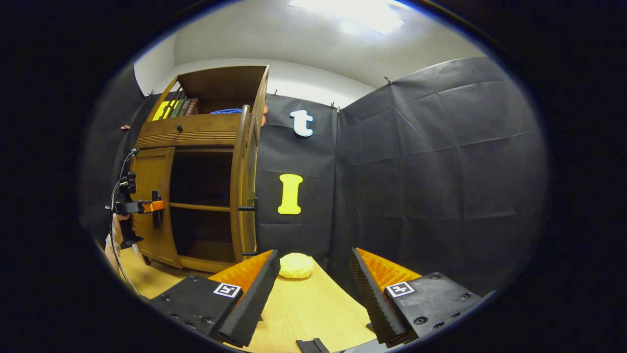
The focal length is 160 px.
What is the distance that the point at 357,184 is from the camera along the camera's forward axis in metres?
1.02

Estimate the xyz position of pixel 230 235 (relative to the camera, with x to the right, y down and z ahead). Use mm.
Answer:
(-461, 344, 731)

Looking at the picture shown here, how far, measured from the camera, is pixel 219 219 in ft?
2.37

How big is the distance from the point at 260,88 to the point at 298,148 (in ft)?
2.18

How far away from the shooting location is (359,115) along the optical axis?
43.04 inches

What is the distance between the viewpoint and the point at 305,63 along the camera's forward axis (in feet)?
6.60

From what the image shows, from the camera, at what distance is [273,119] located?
112.3 centimetres

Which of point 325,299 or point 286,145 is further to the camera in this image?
point 286,145

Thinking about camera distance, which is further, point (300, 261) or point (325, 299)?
point (300, 261)

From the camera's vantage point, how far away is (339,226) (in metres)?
1.12

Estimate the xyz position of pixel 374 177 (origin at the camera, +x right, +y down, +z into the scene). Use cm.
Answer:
(36.5, -2.2, 90.1)

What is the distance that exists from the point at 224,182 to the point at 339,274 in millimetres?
1093

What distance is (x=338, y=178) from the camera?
121.5 centimetres

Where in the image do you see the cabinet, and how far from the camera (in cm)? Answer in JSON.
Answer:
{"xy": [196, 132], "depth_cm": 41.1}

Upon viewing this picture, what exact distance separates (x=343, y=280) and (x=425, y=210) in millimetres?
851

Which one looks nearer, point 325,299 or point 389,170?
point 325,299

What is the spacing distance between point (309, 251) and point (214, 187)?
0.86m

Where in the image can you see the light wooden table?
(313, 309)

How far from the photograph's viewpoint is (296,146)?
1.17m
